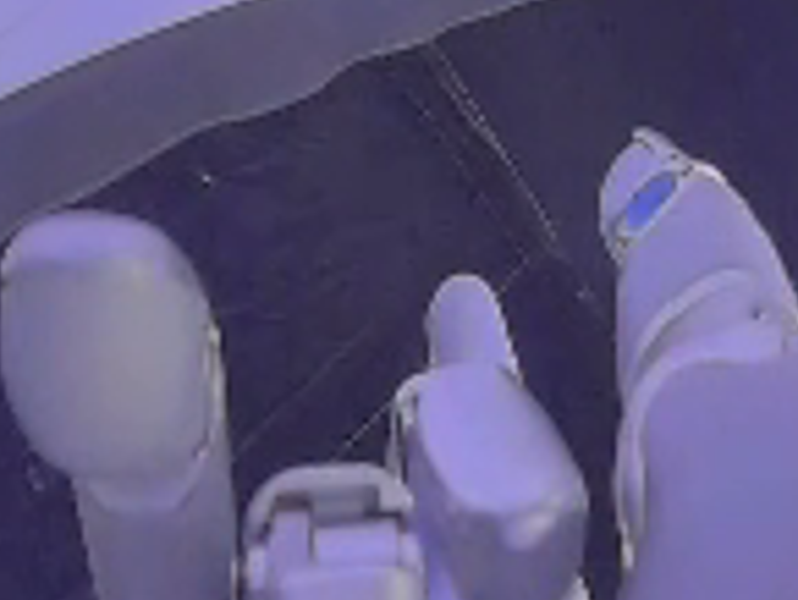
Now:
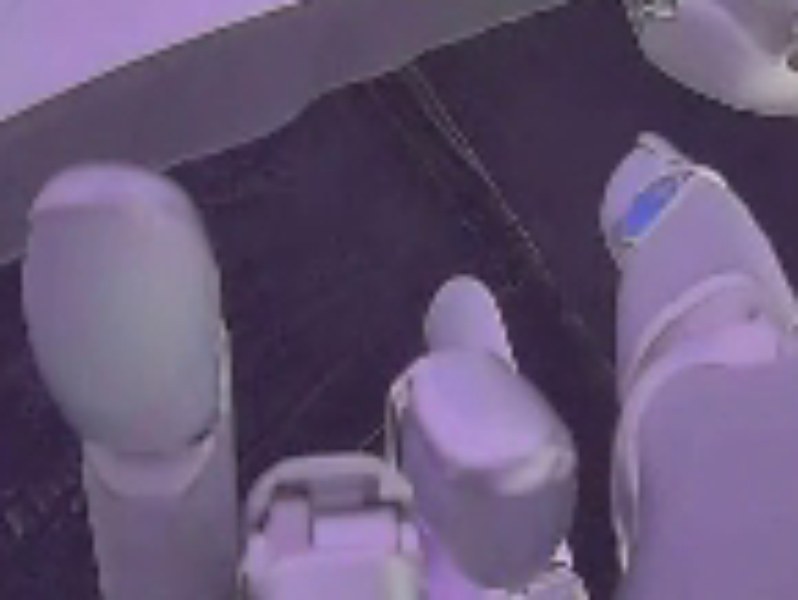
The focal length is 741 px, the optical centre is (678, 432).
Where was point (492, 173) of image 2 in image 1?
[511, 151]
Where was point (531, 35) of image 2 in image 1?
[551, 16]
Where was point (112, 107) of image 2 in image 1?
[153, 67]
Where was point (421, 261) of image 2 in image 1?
[439, 235]
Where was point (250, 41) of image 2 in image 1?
[285, 9]
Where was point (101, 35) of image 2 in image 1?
out of view
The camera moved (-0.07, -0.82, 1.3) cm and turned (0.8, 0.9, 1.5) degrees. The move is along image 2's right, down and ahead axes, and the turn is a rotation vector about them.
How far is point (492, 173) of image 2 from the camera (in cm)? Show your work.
Same point in image 1: (511, 151)
Lens distortion: too large to triangulate
Depth ≈ 97.4 cm
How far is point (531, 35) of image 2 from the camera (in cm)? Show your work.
Same point in image 1: (551, 16)
Lens distortion: too large to triangulate
Depth ≈ 91.9 cm
